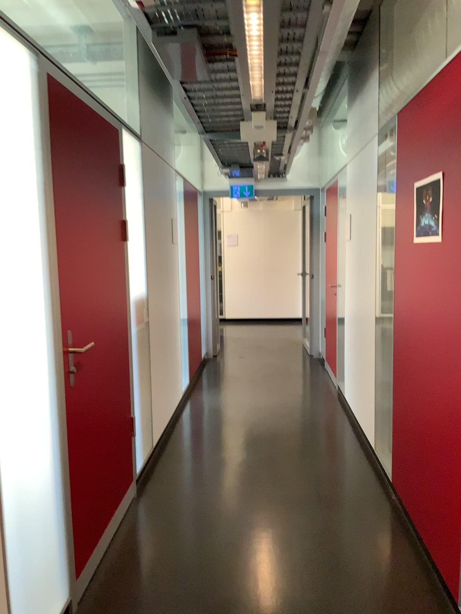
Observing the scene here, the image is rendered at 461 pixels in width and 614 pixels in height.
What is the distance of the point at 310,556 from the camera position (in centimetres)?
241

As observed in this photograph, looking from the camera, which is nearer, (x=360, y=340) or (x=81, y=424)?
(x=81, y=424)

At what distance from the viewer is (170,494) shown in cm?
302

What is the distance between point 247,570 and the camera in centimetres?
231

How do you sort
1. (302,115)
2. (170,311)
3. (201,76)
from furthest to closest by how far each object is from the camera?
(170,311) > (302,115) > (201,76)

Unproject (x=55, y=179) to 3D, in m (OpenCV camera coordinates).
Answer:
(-0.67, -0.47, 1.94)

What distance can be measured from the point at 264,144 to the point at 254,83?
1247 mm

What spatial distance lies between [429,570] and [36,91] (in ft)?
8.07

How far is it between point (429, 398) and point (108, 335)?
5.11 ft

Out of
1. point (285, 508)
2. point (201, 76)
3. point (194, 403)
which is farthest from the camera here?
point (194, 403)

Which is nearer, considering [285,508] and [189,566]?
[189,566]

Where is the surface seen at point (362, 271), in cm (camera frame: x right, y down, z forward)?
(98, -26, 382)

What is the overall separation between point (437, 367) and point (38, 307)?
1.57 m

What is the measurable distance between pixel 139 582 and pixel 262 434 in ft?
6.15

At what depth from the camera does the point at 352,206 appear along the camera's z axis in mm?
4137

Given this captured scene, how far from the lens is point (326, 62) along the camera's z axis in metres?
2.44

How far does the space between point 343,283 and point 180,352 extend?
163cm

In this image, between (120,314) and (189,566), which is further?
(120,314)

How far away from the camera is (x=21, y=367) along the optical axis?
1666 mm

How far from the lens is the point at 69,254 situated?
2072 mm

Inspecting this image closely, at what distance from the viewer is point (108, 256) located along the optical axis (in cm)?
260

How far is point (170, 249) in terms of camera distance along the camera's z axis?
4402 millimetres

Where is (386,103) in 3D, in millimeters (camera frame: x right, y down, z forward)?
(1003, -1307, 3311)
